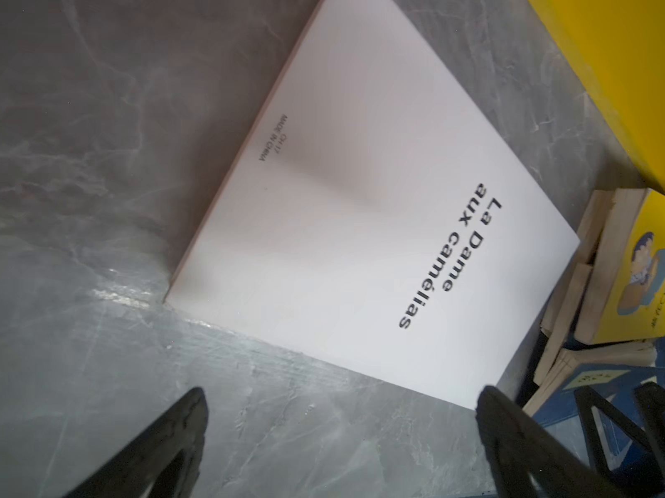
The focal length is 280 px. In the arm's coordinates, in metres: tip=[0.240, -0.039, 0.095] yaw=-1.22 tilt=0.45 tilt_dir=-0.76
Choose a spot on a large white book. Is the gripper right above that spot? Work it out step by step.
Large white book: at (365, 216)
Where the gripper would land: (291, 310)
Offset right in the image ≈ 0.045 m
Offset up in the image ≈ 0.045 m
Image right, in the arm's axes = (cos(yaw), sin(yaw)) = (cos(-1.22), sin(-1.22)) = (0.344, -0.939)
Image up, in the arm's axes = (-sin(yaw), cos(yaw)) = (0.939, 0.344)
Move = offset right * image right + offset up * image up = 0.045 * (0.344, -0.939) + 0.045 * (0.939, 0.344) = (0.058, -0.027) m
New position = tip + move = (0.240, -0.039) + (0.058, -0.027) = (0.298, -0.066) m
Distance to move = sqrt(0.058^2 + (-0.027)^2) = 0.064 m
Lined up (within 0.02 m)? 0.064 >= 0.02, so no
